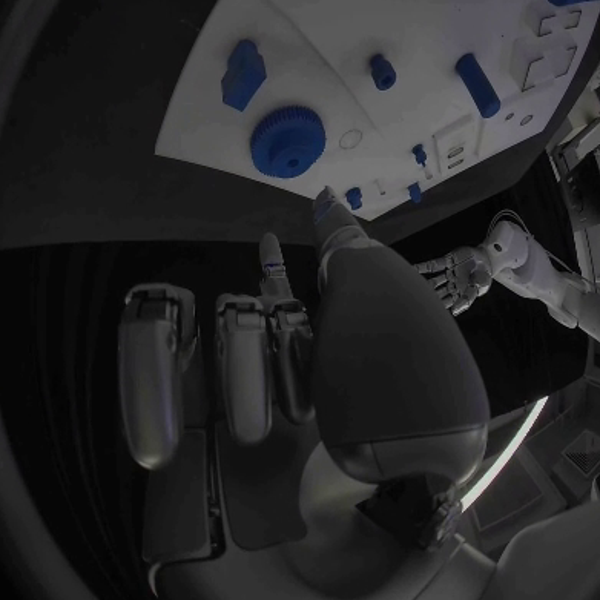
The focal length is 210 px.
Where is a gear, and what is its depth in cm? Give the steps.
Position in the image: (287, 143)
Opposite edges: (287, 106), (287, 178)
Apparent size = 178 - 106 = 72 px
Real size: about 5.0 cm
Depth = focal length * real size / apparent size = 210 * 5.0 / 72 = 14.6 cm
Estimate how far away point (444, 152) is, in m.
0.226
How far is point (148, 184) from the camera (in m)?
0.139
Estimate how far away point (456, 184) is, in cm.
37.2
